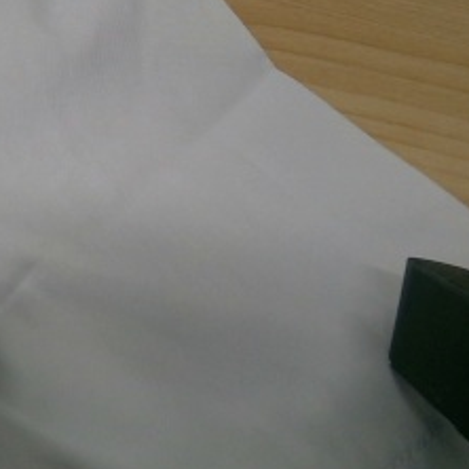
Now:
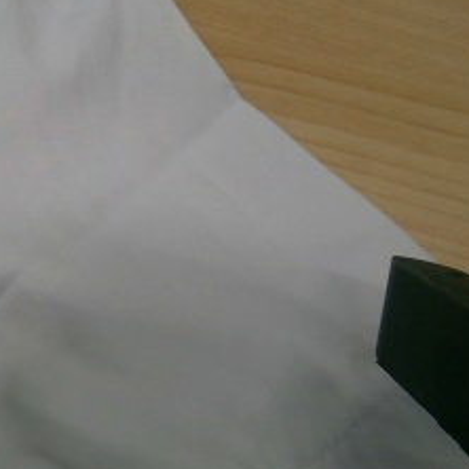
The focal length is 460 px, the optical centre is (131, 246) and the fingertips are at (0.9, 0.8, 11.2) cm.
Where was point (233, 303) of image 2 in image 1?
[276, 293]
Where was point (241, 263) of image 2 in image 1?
[285, 248]
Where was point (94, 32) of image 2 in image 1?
out of view
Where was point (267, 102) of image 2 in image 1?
[302, 71]
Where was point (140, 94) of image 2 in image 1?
[165, 64]
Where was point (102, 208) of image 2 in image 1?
[126, 189]
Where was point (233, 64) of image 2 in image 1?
[264, 32]
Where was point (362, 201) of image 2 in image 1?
[418, 177]
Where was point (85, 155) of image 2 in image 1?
[106, 131]
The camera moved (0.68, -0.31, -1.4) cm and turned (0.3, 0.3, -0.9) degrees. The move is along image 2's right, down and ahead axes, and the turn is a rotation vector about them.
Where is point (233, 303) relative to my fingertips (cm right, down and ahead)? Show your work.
Match in image 1: (276, 293)
Lens distortion: small
With the camera's turn undone = (276, 293) rotated by (-0.3, -0.3, 0.9) degrees = (273, 298)
Shift in x = 273 − 233 = 40 px
Pixels from centre = 273 − 131 = 142 px
Depth = (focal length × move right − pixels from centre × move ahead) ÷ shift = (460 × 0.68 − 142 × (-1.4)) ÷ 40 = (312.8 − (-198.8)) ÷ 40 = 511.6 ÷ 40 = 12.8 cm
Right of the camera = (x − centre x) × depth ÷ focal length = (233 − 131) × 12.8 ÷ 460 = 2.8 cm
Down from the camera = (y − centre y) × depth ÷ focal length = (303 − 246) × 12.8 ÷ 460 = 1.6 cm
Offset = (right, down, depth) − fingertips = (2.8, 1.6, 12.8) − (0.9, 0.8, 11.2) = (1.9, 0.8, 1.6) cm
Would the fingertips close on that exact spot? maybe
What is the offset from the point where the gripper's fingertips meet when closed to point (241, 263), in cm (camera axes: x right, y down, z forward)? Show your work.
Match in image 1: (285, 248)
Lens distortion: small
With the camera's turn undone = (285, 248) rotated by (-0.3, -0.3, 0.9) degrees = (282, 253)
Shift in x = 282 − 241 = 41 px
Pixels from centre = 282 − 131 = 151 px
Depth = (focal length × move right − pixels from centre × move ahead) ÷ shift = (460 × 0.68 − 151 × (-1.4)) ÷ 41 = (312.8 − (-211.4)) ÷ 41 = 524.2 ÷ 41 = 12.8 cm
Right of the camera = (x − centre x) × depth ÷ focal length = (241 − 131) × 12.8 ÷ 460 = 3.1 cm
Down from the camera = (y − centre y) × depth ÷ focal length = (263 − 246) × 12.8 ÷ 460 = 0.5 cm
Offset = (right, down, depth) − fingertips = (3.1, 0.5, 12.8) − (0.9, 0.8, 11.2) = (2.2, -0.3, 1.6) cm
Would the fingertips close on that exact spot? no
